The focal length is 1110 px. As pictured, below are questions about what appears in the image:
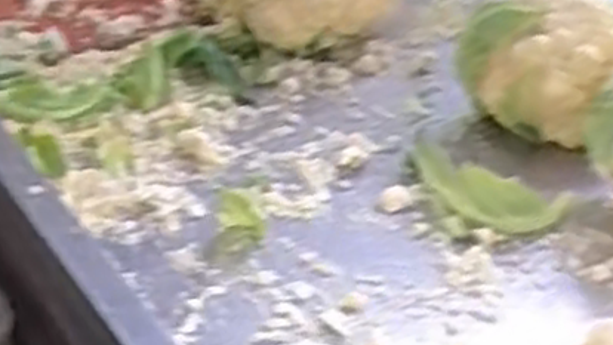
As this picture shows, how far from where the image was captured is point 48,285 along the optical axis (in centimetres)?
79.7

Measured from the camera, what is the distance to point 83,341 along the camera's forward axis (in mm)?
765

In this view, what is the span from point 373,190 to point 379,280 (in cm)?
13.3

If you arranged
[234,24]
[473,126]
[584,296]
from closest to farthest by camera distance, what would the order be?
1. [584,296]
2. [473,126]
3. [234,24]

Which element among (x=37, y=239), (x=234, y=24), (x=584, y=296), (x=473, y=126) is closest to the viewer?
(x=37, y=239)

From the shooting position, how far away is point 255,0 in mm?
1195

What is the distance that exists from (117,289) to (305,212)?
0.865ft

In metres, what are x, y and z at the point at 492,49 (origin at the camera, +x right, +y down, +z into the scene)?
(0.172, -0.114, 1.022)

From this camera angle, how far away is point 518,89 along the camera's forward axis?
1.03 metres

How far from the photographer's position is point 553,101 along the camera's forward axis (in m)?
1.02

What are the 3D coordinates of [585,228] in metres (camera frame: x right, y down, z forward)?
(0.238, 0.048, 0.940)

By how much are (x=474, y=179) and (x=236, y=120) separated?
0.822 feet

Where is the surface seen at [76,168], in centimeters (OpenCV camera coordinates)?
(-19.9, -0.4, 97.0)

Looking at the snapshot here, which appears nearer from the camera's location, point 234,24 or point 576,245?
point 576,245

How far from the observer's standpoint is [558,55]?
3.335 feet

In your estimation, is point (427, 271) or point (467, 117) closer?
point (427, 271)

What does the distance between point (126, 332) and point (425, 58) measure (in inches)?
23.93

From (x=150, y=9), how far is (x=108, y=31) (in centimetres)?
7.1

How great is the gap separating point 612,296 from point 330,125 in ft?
1.10

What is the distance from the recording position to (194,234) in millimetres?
908

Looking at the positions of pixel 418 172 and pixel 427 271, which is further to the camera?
pixel 418 172

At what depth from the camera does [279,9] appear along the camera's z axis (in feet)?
3.83

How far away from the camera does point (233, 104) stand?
1.10m
